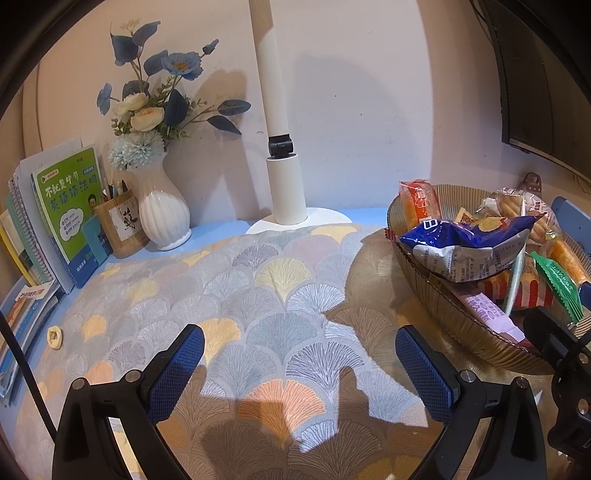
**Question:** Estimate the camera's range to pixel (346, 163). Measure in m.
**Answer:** 0.351 meters

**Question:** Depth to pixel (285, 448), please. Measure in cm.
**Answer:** 10.6 centimeters

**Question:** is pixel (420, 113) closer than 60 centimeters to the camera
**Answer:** yep

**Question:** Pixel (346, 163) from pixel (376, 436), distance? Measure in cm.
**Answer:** 36.9 centimeters

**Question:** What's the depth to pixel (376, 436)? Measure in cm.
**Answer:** 10.4 centimeters

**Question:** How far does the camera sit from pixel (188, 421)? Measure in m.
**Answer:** 0.121 meters

